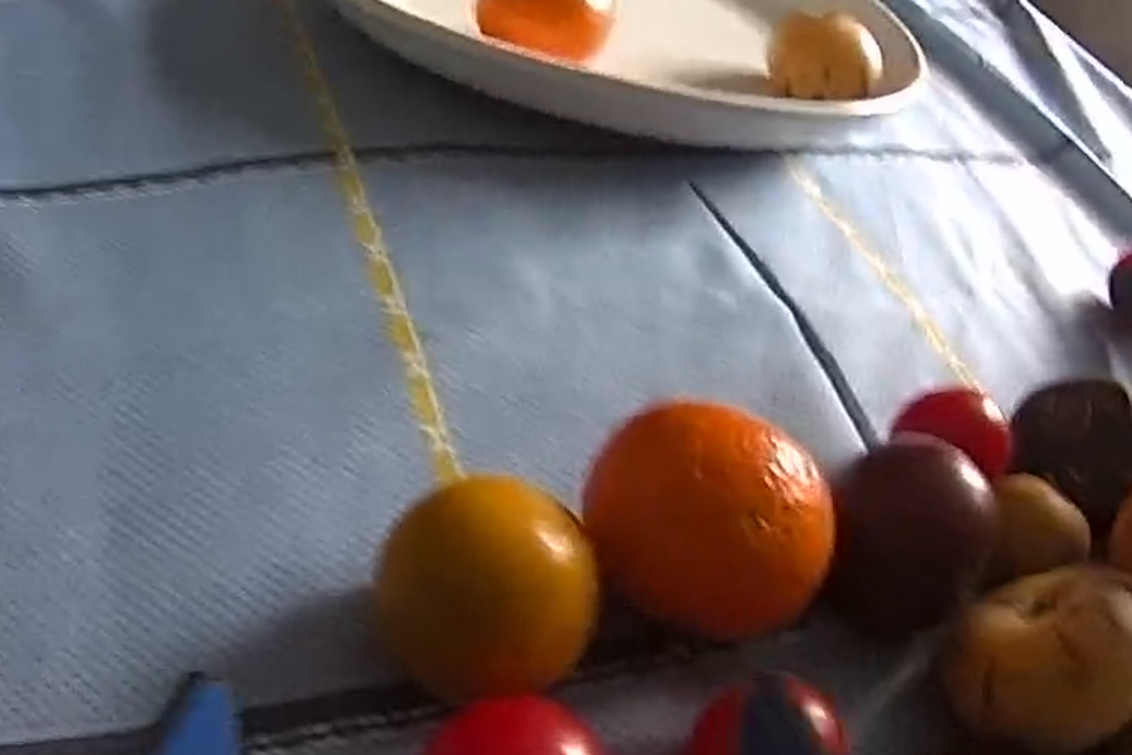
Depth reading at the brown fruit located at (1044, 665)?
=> 0.142 m
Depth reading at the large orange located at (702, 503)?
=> 0.148 m
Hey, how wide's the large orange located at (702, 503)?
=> 0.045 m
